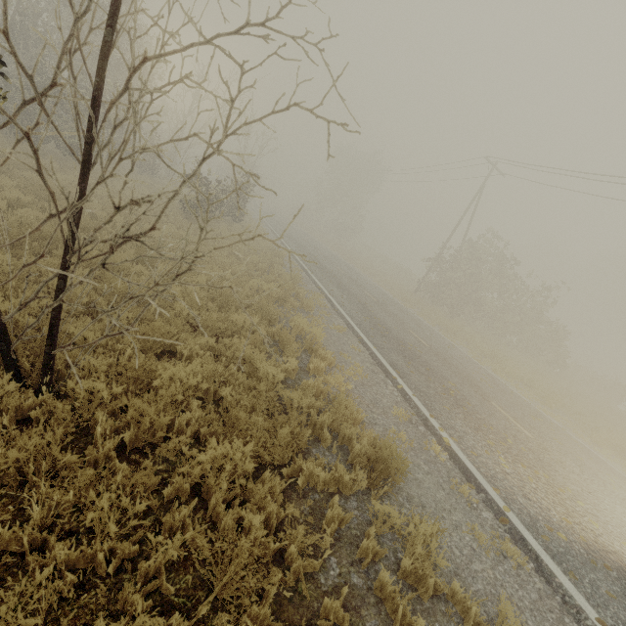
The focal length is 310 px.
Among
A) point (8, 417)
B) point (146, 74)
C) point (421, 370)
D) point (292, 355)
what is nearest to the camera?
point (8, 417)

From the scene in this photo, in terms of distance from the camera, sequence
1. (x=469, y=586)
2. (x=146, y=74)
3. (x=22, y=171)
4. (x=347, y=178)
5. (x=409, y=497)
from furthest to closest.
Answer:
(x=347, y=178)
(x=146, y=74)
(x=22, y=171)
(x=409, y=497)
(x=469, y=586)

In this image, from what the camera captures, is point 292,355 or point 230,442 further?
point 292,355

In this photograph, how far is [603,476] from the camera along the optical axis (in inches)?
328

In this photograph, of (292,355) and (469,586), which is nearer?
(469,586)

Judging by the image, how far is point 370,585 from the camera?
3.45m

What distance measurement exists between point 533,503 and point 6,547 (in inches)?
299

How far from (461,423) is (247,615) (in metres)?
6.51

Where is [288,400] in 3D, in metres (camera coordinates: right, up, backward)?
(-0.43, -1.50, -5.35)

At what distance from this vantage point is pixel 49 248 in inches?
285

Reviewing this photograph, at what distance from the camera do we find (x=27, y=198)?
880 centimetres

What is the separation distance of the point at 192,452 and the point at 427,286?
1015 inches

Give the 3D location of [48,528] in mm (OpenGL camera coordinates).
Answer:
(-2417, -1970, -2859)

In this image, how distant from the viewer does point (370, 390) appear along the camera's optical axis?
771 cm

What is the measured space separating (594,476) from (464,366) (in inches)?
202

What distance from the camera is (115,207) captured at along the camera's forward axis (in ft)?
10.5

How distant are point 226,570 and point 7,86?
22.2 meters

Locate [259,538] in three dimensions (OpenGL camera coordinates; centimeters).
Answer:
(-55, -232, -322)

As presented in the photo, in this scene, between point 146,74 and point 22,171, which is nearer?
point 22,171

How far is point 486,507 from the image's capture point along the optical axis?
17.9 feet

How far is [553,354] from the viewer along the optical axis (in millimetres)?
21656

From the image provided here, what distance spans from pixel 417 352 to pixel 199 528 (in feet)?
31.6

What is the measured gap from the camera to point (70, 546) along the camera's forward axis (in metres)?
2.81
